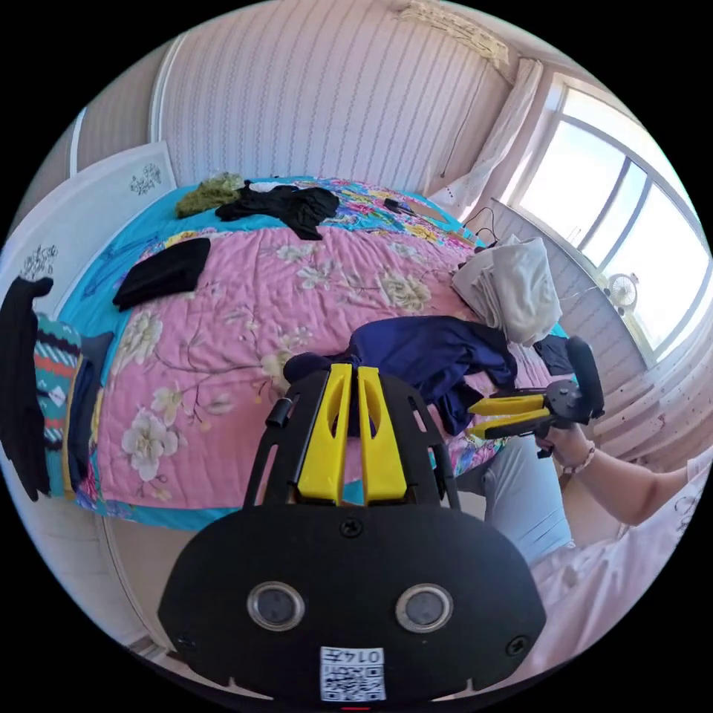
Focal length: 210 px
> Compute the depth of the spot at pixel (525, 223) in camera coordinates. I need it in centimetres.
130.0 cm
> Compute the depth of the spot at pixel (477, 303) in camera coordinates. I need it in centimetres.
63.0 cm
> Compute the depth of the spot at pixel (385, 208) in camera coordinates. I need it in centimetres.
112.2 cm
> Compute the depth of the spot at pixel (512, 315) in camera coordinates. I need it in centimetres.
52.9 cm
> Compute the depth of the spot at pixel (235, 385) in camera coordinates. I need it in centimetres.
34.8 cm
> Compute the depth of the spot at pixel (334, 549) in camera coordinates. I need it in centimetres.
4.0 cm
